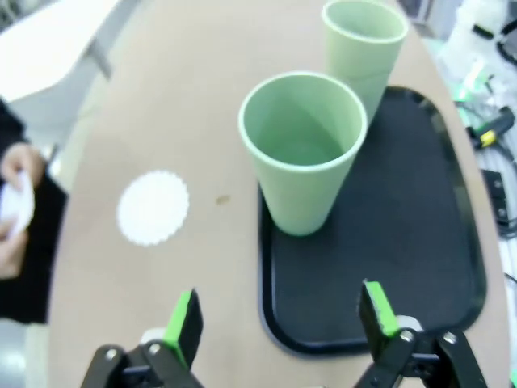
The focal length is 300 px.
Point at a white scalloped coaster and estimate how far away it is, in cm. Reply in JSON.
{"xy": [154, 207], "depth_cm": 35.6}
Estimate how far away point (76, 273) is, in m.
0.330
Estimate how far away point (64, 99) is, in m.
1.794
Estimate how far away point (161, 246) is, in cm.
33.4
